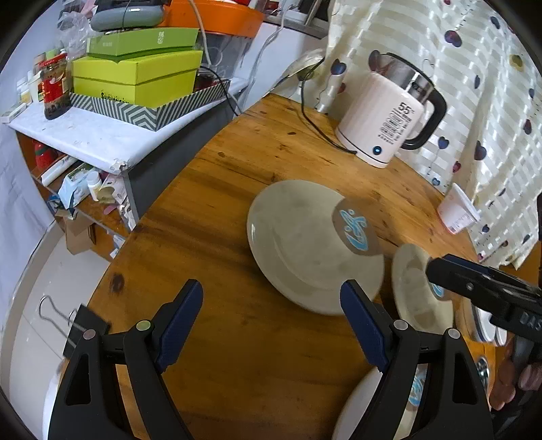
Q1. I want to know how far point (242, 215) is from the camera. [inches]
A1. 8.0 inches.

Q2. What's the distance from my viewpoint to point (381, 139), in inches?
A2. 13.5 inches.

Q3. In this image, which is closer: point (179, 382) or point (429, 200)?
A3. Point (179, 382).

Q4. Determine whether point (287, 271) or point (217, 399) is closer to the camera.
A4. Point (217, 399).

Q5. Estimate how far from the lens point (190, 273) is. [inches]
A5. 6.0 inches.

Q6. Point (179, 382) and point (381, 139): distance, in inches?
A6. 18.2 inches.

